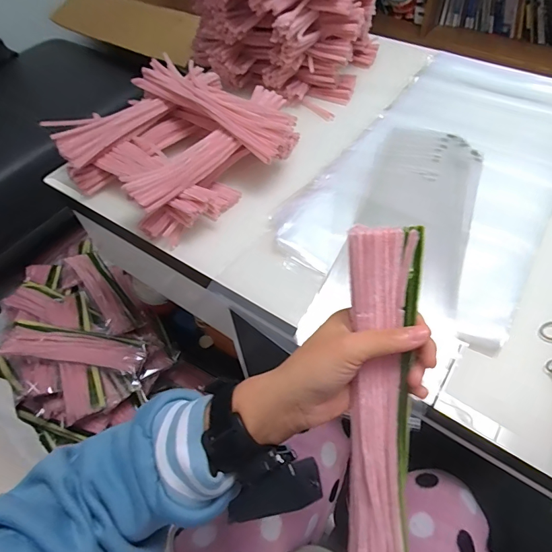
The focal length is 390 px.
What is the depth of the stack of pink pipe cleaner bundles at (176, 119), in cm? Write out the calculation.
Edge pixels: (85, 195), (269, 90)
Actual size ≈ 33.2 cm
Size in the image = sqrt((269 - 85)^2 + (195 - 90)^2) = 212 px
Distance from the camera = focal length * actual size / size in the image = 390 * 33.2 / 212 = 61.1 cm
